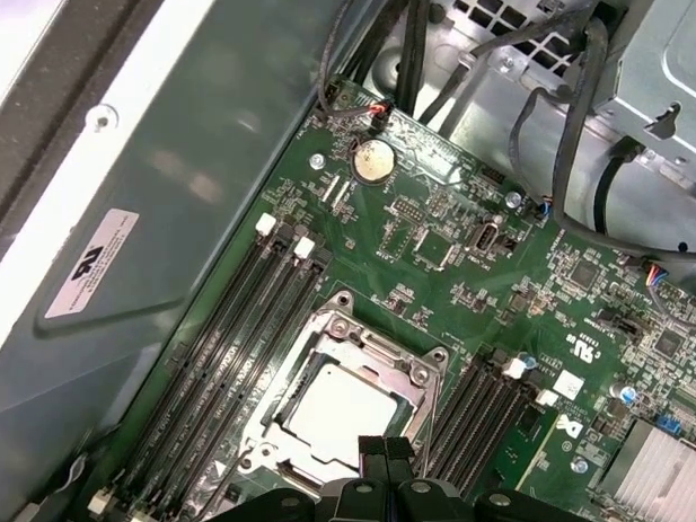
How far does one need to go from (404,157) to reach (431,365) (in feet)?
0.34

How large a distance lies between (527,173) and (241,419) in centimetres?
19.5

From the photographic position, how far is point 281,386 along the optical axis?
8.56 inches

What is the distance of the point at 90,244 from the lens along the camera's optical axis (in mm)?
103

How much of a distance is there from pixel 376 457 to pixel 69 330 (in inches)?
3.58

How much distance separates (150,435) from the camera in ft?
0.71

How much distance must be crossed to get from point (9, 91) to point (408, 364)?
18.8cm

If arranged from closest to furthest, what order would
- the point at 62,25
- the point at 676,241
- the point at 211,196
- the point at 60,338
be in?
the point at 62,25 → the point at 60,338 → the point at 211,196 → the point at 676,241

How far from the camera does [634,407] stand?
0.23 meters

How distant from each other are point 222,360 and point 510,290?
14.7 cm

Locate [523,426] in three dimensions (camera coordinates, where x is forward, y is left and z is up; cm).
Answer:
(21.1, -8.4, -7.9)

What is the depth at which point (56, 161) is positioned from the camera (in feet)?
0.23

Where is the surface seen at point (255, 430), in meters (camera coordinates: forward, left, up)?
(0.217, 0.045, -0.083)

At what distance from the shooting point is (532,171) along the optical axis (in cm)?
24.0

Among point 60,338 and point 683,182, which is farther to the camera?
point 683,182

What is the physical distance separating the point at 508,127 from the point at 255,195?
0.458ft

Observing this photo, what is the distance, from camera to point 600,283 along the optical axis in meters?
0.23

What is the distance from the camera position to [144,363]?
0.701 feet

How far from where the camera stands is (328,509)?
93mm

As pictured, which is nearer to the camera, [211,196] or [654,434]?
[211,196]

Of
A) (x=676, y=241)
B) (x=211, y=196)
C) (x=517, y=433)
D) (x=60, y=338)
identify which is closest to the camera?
(x=60, y=338)

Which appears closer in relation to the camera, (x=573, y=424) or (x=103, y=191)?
(x=103, y=191)

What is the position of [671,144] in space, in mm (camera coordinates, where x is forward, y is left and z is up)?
(150, -110, 39)
